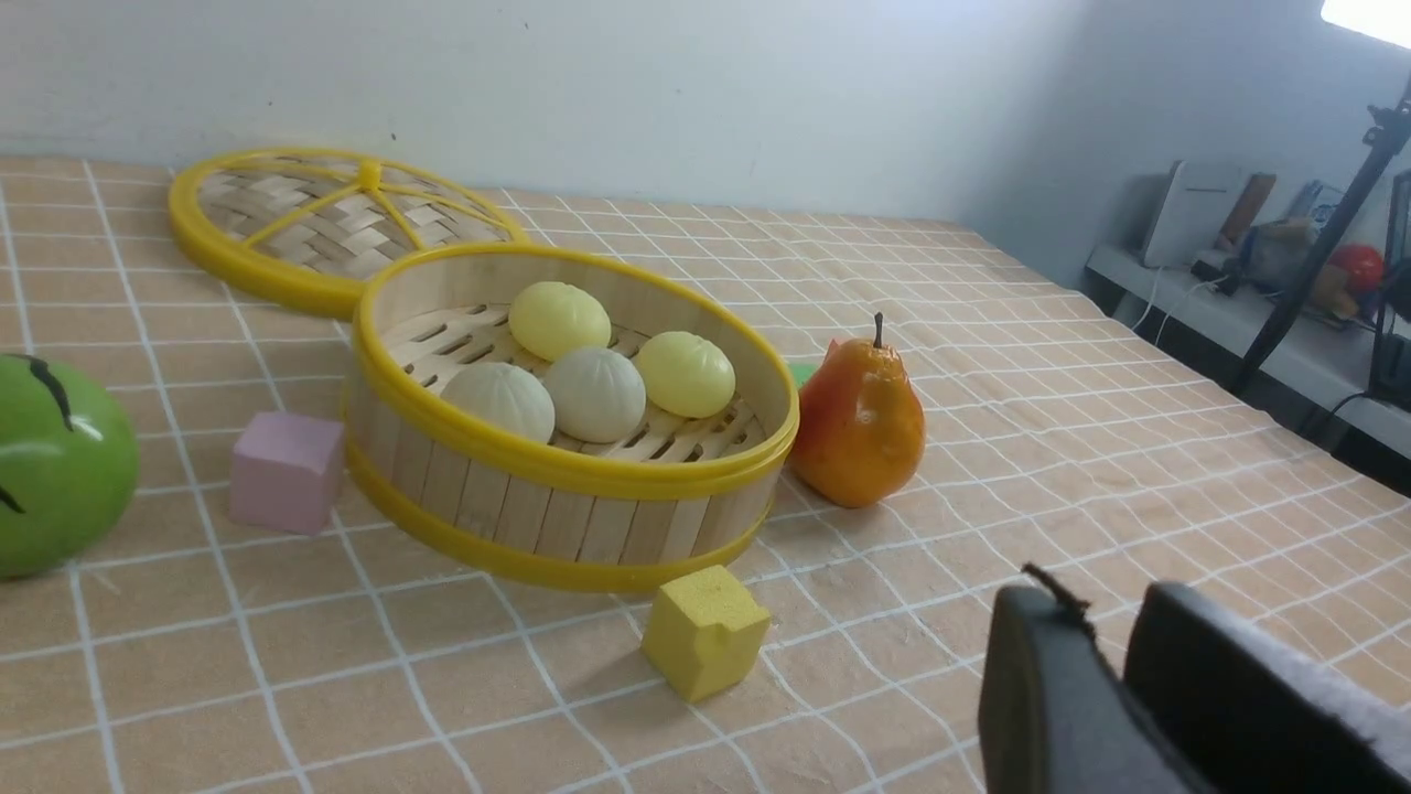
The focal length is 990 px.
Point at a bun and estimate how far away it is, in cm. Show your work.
Location: (594, 395)
Opposite edges: (582, 348), (612, 442)
Size in the image = √((612 − 582)² + (442 − 348)²) = 99 px
Physical size ≈ 4.8 cm
Distance from the camera = focal length × physical size / size in the image = 990 × 4.8 / 99 = 48.0 cm
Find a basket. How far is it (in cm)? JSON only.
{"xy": [574, 474], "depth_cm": 40.7}
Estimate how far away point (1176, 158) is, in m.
1.305
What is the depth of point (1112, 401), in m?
0.804
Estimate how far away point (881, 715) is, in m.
0.421
